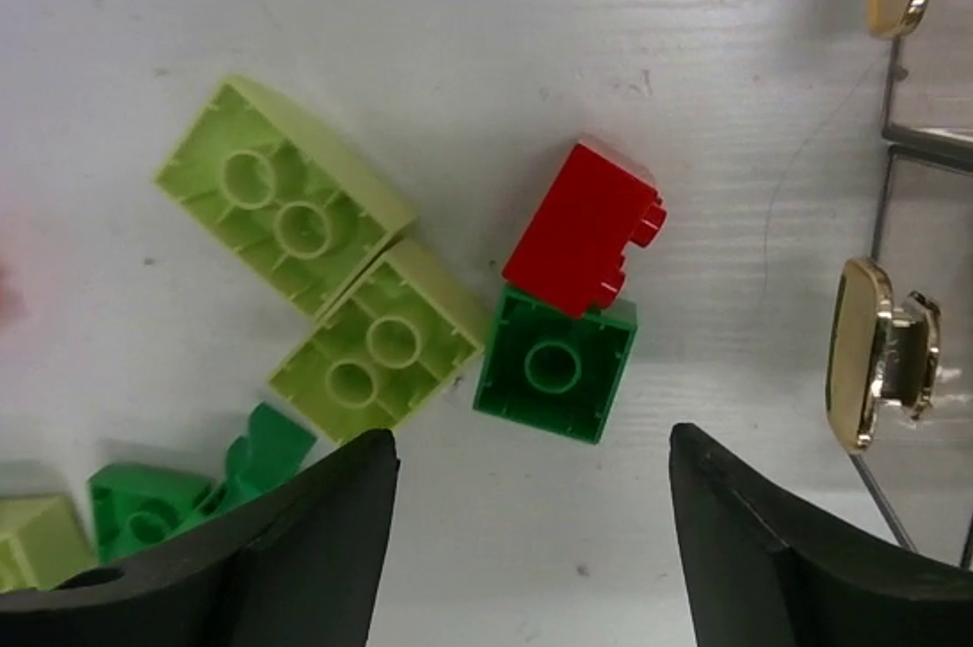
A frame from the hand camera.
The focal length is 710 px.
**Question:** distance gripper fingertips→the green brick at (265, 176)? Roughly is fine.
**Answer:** Roughly 8 cm.

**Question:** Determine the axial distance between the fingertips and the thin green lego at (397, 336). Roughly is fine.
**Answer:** Around 3 cm to go.

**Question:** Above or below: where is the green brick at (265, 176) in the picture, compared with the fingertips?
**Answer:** In the picture, the green brick at (265, 176) is above the fingertips.

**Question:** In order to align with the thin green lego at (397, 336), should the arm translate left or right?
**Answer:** Left, that's it.

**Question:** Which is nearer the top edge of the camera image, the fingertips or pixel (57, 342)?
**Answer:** Pixel (57, 342) is nearer the top of the camera image than the fingertips.

